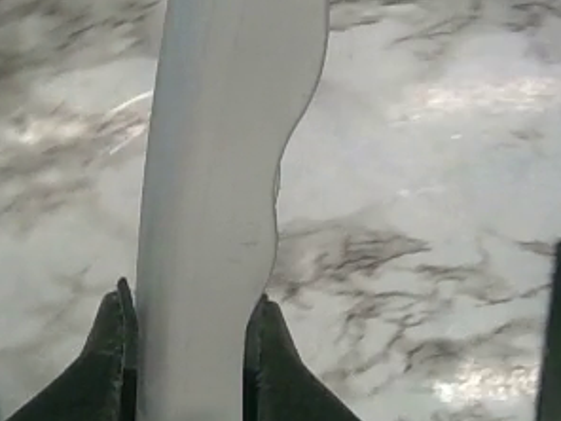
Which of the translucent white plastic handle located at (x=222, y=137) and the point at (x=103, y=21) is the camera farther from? the point at (x=103, y=21)
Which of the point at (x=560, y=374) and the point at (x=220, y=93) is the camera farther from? the point at (x=560, y=374)
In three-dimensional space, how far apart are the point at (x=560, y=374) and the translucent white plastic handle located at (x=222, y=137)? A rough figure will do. 11 inches
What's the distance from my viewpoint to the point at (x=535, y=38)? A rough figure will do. 13 inches
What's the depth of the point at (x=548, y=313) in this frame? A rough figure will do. 14 inches
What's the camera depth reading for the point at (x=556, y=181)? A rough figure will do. 14 inches
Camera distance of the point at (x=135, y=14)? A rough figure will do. 14 inches
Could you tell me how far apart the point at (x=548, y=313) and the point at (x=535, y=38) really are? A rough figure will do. 5 inches
